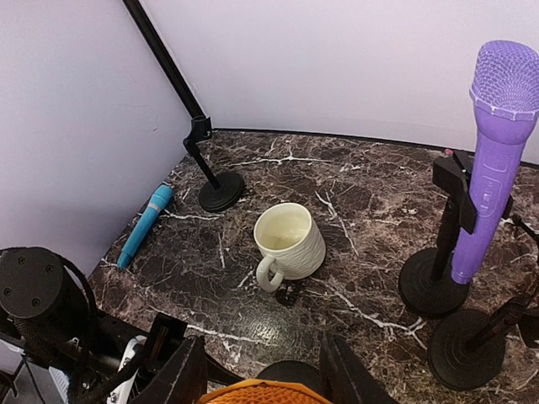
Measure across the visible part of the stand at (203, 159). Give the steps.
Actual span ≈ 17.7 cm
Endpoints: (189, 133), (229, 206)
Apparent span = √((229 − 189)² + (206 − 133)²) = 83 px
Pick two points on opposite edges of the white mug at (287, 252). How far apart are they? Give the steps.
Actual span ≈ 11.9 cm
Endpoints: (269, 209), (298, 278)
Apparent span = √((298 − 269)² + (278 − 209)²) = 75 px
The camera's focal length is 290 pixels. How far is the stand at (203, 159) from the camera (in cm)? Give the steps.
Depth = focal length × actual span / apparent span = 290 × 17.7 / 83 = 61.8 cm
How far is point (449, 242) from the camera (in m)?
0.266
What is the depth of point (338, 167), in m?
0.583
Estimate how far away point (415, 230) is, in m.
0.426
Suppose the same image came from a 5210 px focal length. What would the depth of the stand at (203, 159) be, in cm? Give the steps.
Depth = focal length × actual span / apparent span = 5210 × 17.7 / 83 = 1111.0 cm
